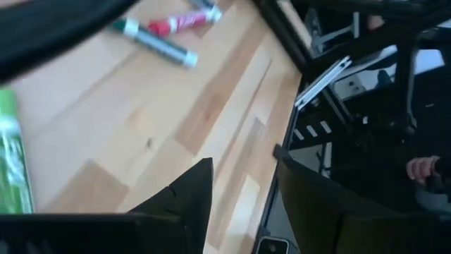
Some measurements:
In this image, the depth of the green-capped marker at [16, 200] is roughly 6.0 inches.
The planar move that aligns the end effector with the green-capped marker at [16, 200] is 6.0 inches to the left and 1.6 inches down.
To aim the arm at the red marker at [170, 25], jog it 3.3 inches to the left and 3.2 inches up.
